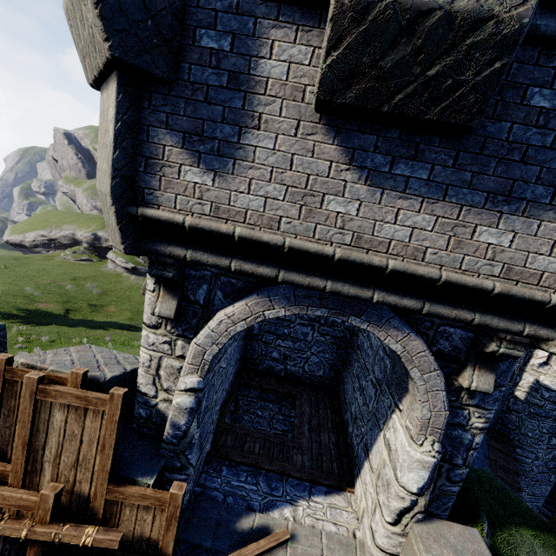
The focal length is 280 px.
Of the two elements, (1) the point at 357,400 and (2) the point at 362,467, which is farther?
(1) the point at 357,400

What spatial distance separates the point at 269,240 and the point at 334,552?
470 centimetres

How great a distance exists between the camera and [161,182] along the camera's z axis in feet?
9.51

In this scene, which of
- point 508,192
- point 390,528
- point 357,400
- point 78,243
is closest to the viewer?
point 508,192

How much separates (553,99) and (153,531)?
628 cm

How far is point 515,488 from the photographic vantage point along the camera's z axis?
1101 centimetres

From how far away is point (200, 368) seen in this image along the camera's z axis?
11.9 feet

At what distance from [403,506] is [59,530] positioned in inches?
165

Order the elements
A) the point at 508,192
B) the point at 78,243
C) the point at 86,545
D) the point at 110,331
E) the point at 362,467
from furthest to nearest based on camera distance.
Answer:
the point at 78,243 → the point at 110,331 → the point at 362,467 → the point at 86,545 → the point at 508,192

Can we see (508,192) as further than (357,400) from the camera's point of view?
No

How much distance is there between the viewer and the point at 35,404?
132 inches

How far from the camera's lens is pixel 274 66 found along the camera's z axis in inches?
101

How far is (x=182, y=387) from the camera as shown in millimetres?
3666

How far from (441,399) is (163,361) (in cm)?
365

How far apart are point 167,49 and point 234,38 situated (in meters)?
0.63

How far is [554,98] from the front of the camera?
240 cm

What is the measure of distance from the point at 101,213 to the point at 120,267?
2775 centimetres

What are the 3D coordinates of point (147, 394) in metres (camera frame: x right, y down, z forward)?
(-1.92, 1.72, 4.09)

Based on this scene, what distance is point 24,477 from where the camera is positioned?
3.41 m

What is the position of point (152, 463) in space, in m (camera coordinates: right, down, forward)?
(-1.72, 2.53, 3.80)

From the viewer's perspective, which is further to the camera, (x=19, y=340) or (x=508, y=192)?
(x=19, y=340)

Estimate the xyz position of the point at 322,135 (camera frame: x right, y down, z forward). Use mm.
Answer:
(426, -1360, 2646)

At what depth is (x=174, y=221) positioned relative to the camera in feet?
9.55
